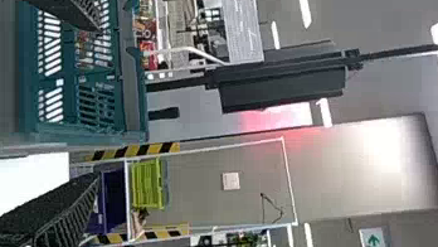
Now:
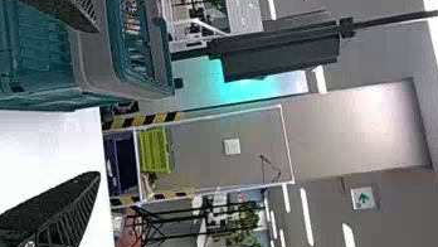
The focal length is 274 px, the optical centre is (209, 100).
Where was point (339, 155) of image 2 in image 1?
[346, 194]
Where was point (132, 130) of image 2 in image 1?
[124, 161]
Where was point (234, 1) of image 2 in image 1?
[235, 30]
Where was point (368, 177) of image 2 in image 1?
[378, 218]
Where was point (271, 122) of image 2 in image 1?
[273, 156]
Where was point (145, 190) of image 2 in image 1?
[134, 229]
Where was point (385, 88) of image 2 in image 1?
[395, 123]
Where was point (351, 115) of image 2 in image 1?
[359, 150]
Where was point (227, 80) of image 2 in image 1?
[225, 110]
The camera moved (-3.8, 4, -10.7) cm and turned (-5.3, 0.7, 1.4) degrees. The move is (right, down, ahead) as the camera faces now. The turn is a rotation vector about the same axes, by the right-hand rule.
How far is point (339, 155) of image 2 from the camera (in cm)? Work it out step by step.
In image 1: (346, 194)
Lens distortion: small
Corrected for the turn = (346, 194) rotated by (5.3, -0.7, -1.4) degrees = (340, 163)
Parallax in y = 163 - 155 = 8 px, too small to triangulate
Estimated depth ≈ 220.0 cm
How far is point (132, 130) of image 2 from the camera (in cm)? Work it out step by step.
In image 1: (124, 161)
Lens distortion: small
Corrected for the turn = (124, 161) rotated by (5.3, -0.7, -1.4) degrees = (123, 137)
Parallax in x = 123 - 132 = -9 px, too small to triangulate
Estimated depth ≈ 202.4 cm
